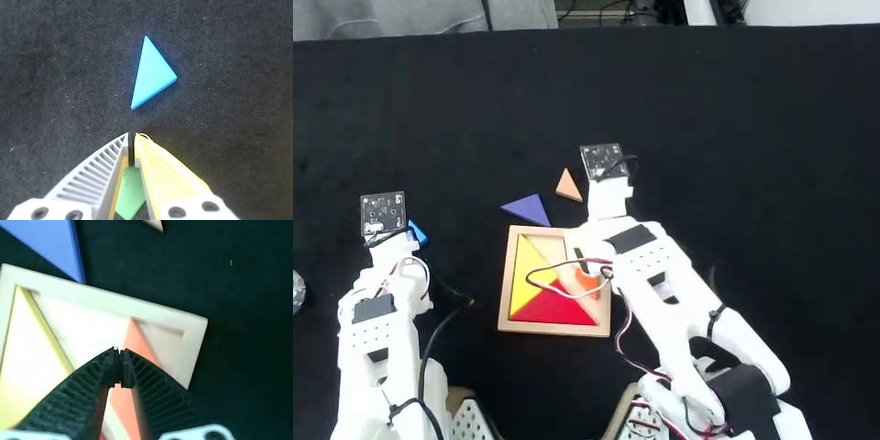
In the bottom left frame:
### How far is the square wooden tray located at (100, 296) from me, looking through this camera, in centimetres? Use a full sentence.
Looking through the camera, the square wooden tray located at (100, 296) is about 14.3 centimetres away.

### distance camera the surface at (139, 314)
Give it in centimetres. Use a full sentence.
The photo places the surface at (139, 314) at a depth of 14.3 centimetres.

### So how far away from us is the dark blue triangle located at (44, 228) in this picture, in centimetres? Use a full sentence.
Seen from the camera, the dark blue triangle located at (44, 228) lies at a depth of 13.7 centimetres.

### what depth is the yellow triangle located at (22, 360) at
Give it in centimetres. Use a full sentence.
The estimated depth of the yellow triangle located at (22, 360) from the camera is 15.1 centimetres.

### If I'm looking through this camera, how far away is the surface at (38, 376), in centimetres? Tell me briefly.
The depth of the surface at (38, 376) is 15.0 centimetres.

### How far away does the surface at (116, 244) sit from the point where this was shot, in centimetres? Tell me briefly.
The depth of the surface at (116, 244) is 14.3 centimetres.

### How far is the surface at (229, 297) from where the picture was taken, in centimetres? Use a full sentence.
Looking through the camera, the surface at (229, 297) is about 14.0 centimetres away.

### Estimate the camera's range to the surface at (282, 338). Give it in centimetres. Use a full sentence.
The distance from the camera to the surface at (282, 338) comes out to 14.0 centimetres.

